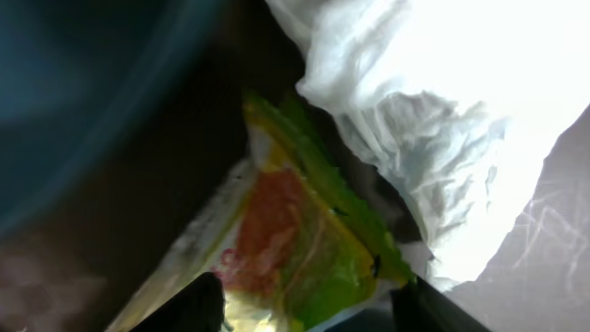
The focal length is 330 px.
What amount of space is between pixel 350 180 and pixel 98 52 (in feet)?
0.261

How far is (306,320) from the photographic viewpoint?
0.308ft

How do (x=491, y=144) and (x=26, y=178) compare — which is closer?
(x=491, y=144)

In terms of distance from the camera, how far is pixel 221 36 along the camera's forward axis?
0.089 meters

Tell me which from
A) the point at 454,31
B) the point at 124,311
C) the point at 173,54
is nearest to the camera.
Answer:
the point at 454,31

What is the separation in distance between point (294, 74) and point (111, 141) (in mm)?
60

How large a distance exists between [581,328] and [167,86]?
14.3cm

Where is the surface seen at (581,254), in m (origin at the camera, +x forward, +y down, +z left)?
(0.091, 0.025, -0.082)

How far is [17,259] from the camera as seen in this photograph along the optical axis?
120 mm

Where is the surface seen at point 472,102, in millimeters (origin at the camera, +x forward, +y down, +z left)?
(63, -12, -35)

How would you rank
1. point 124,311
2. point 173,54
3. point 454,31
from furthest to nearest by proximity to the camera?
1. point 124,311
2. point 173,54
3. point 454,31

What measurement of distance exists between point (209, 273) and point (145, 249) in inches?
1.26

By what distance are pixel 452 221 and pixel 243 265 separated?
6.0 cm

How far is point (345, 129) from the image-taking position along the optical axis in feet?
0.263

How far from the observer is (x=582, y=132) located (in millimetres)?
83

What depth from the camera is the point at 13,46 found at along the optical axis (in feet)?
0.317

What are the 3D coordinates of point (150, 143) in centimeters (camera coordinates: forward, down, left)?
(10.1, -0.7, 4.4)

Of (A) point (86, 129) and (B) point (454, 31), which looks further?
(A) point (86, 129)

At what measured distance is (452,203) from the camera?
7.3 cm

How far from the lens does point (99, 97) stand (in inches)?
3.84

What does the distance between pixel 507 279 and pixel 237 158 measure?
0.290ft

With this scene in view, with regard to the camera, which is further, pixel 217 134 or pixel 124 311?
pixel 124 311

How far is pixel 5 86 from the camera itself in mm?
101
